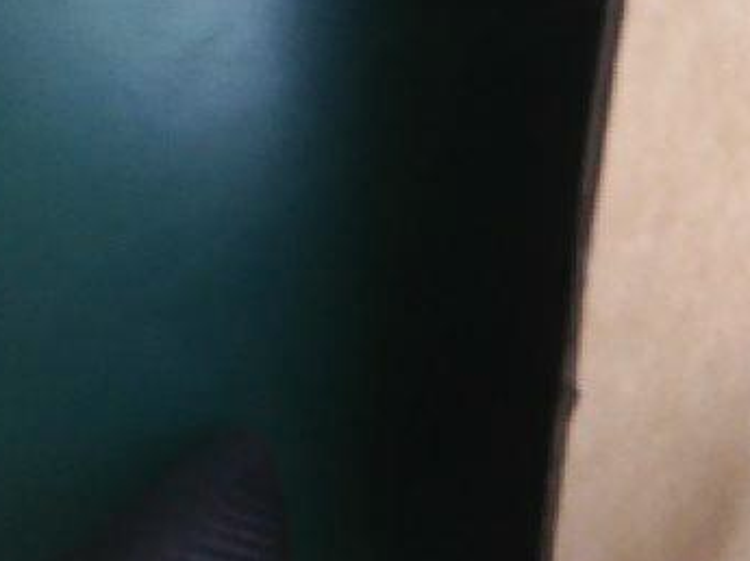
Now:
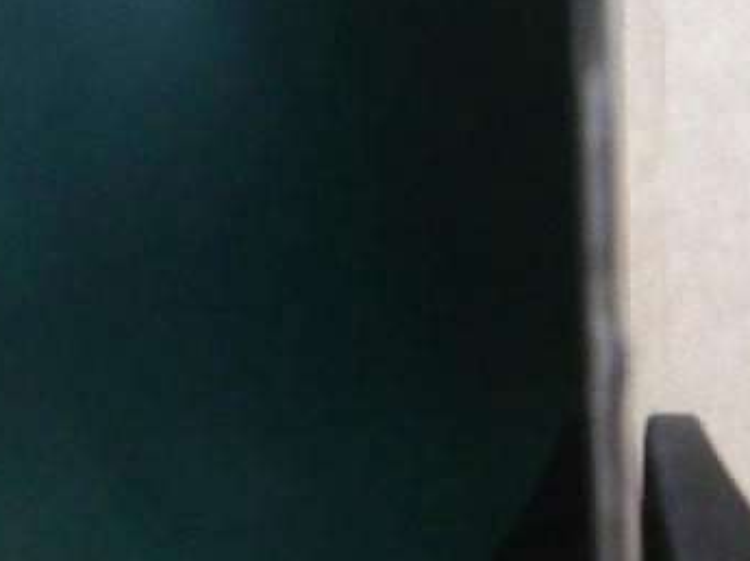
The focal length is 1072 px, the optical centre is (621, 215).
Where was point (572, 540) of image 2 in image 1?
on the gripper
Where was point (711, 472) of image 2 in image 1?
on the gripper
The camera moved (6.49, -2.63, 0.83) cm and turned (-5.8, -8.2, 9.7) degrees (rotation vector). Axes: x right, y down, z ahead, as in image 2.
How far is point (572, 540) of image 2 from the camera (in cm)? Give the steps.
In image 1: it moves with the camera, so can't triangulate
Depth ≈ 9.0 cm
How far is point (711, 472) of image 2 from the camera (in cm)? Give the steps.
In image 1: it moves with the camera, so can't triangulate
Depth ≈ 10.1 cm
